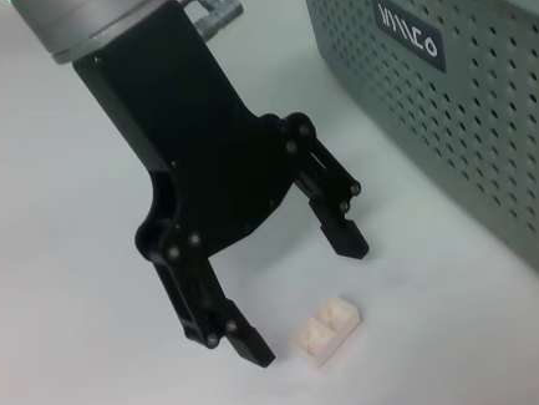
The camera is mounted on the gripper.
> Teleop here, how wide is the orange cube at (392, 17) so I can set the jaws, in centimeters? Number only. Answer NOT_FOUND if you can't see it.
NOT_FOUND
> the block at (329, 328) how wide
[centimeters] Number only. Answer NOT_FOUND if you can't see it.
1.8
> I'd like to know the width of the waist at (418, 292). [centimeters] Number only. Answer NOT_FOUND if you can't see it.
NOT_FOUND
